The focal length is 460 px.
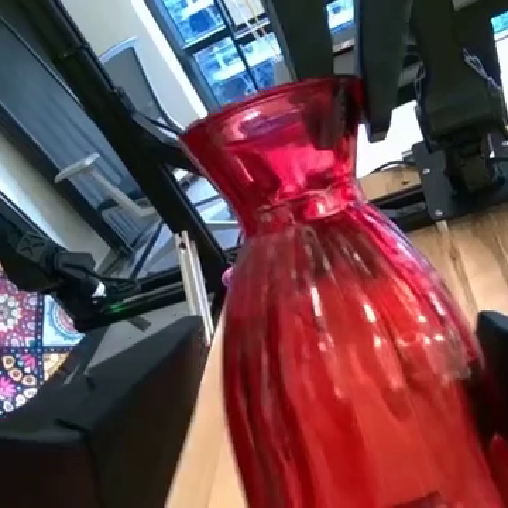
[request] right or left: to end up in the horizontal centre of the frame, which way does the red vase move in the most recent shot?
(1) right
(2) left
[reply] (2) left
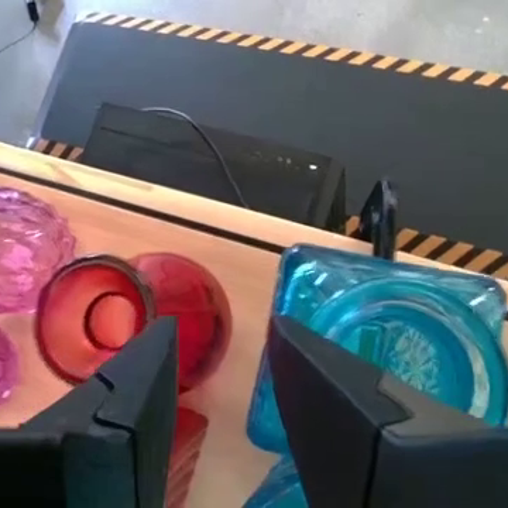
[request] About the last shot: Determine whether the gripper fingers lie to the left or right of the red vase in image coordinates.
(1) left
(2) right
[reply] (2) right
